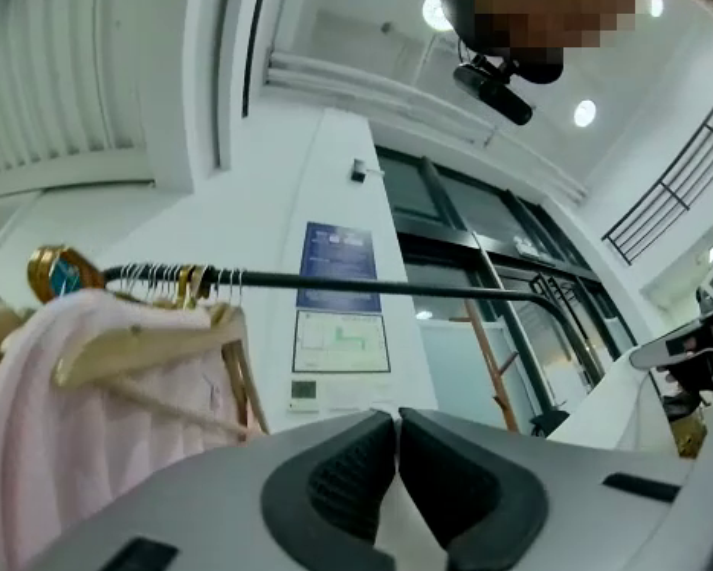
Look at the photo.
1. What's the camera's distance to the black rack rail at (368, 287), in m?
around 0.40 m
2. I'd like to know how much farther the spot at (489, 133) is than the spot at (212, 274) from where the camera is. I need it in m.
around 2.56 m
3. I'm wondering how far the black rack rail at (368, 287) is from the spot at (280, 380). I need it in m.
around 0.42 m
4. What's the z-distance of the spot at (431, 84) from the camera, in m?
around 2.60 m
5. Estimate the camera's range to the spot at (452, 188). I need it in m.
around 2.98 m
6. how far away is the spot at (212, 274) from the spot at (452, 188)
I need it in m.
around 3.37 m
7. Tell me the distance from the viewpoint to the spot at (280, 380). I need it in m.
around 0.62 m
